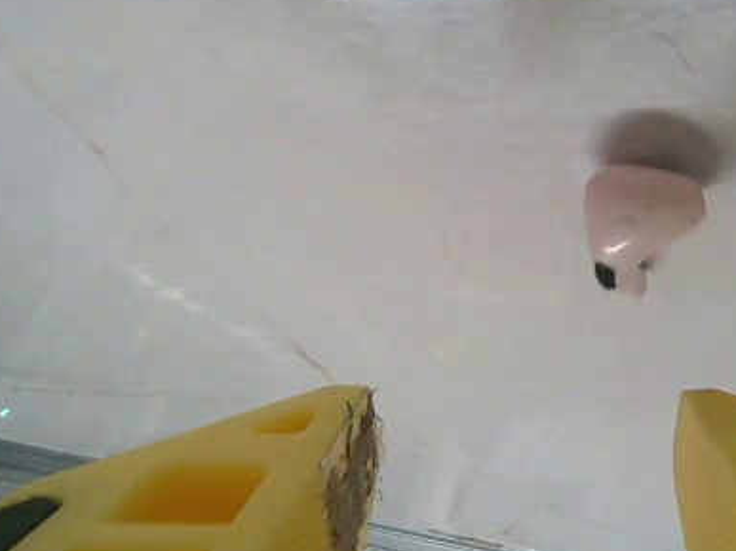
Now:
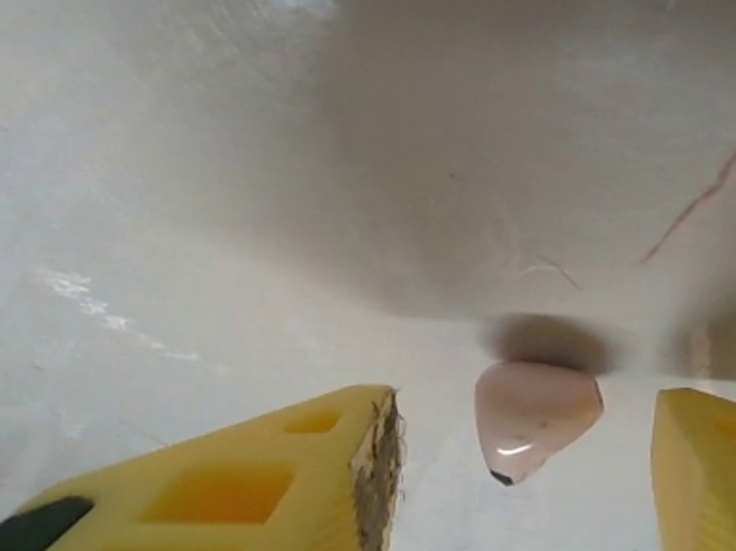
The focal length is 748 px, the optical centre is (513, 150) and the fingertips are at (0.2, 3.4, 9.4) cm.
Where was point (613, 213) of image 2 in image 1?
out of view
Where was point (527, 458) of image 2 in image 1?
[632, 258]
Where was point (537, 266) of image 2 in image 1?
[652, 44]
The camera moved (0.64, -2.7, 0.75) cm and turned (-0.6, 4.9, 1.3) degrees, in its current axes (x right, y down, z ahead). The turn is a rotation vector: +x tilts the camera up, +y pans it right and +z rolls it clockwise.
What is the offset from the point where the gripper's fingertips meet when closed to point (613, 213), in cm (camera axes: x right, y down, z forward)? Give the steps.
In image 1: out of view, so can't triangulate
Estimated depth: about 7.5 cm
Right of the camera = (x - centre x) * depth / focal length = (613 - 513) * 7.5 / 748 = 1.0 cm
Down from the camera = (y - centre y) * depth / focal length = (213 - 150) * 7.5 / 748 = 0.6 cm
Offset = (right, down, depth) - fingertips = (1.0, 0.6, 7.5) - (0.2, 3.4, 9.4) = (0.8, -2.8, -1.9) cm
Would closing now pinch that exact spot? no
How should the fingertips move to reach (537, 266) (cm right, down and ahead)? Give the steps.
In image 1: (652, 44)
Lens distortion: small
With the camera's turn undone = (652, 44) rotated by (0.6, -4.9, -1.3) degrees = (584, 35)
Parallax in y = 35 - 266 = -231 px
Pixels from centre = 35 - 150 = -115 px
Depth = (focal length * move down - pixels from centre * move ahead) / parallax = (748 * (-2.7) - (-115) * 0.75) / (-231) = (-2019.6 - (-86.25)) / (-231) = -1933.35 / (-231) = 8.4 cm
Right of the camera = (x - centre x) * depth / focal length = (537 - 513) * 8.4 / 748 = 0.3 cm
Down from the camera = (y - centre y) * depth / focal length = (266 - 150) * 8.4 / 748 = 1.3 cm
Offset = (right, down, depth) - fingertips = (0.3, 1.3, 8.4) - (0.2, 3.4, 9.4) = (0.1, -2.1, -1.0) cm
Would closing now pinch that exact spot? no
